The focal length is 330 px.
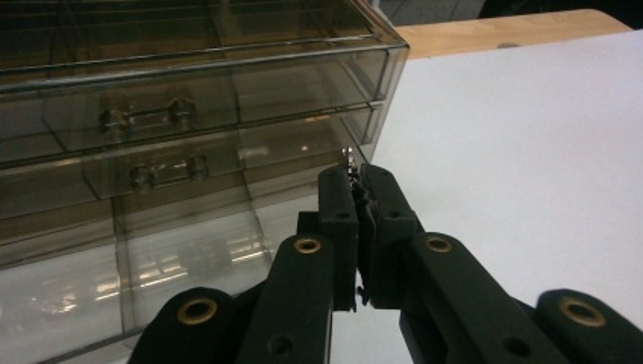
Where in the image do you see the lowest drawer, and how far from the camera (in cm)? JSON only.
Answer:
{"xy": [114, 279], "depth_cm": 17.4}

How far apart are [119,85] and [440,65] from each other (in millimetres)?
301

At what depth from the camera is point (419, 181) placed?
238 mm

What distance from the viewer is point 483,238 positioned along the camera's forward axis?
0.702ft

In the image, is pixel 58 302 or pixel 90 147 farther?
pixel 58 302

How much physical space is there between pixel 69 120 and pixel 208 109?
0.169 ft

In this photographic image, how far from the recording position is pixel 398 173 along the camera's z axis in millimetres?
240

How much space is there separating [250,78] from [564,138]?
284 mm

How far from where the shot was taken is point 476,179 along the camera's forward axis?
244 millimetres

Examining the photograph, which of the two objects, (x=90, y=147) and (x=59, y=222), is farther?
(x=59, y=222)

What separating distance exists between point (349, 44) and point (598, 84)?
34.5 centimetres

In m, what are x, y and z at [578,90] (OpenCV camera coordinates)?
(0.265, -0.093, 0.333)

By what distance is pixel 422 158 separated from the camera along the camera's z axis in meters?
0.251

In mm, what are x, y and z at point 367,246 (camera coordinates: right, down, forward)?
(12, 17, 84)

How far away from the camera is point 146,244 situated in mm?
187

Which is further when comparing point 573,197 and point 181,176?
point 573,197

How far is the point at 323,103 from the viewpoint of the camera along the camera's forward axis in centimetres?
16.6

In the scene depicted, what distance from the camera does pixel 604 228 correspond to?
23.0 cm
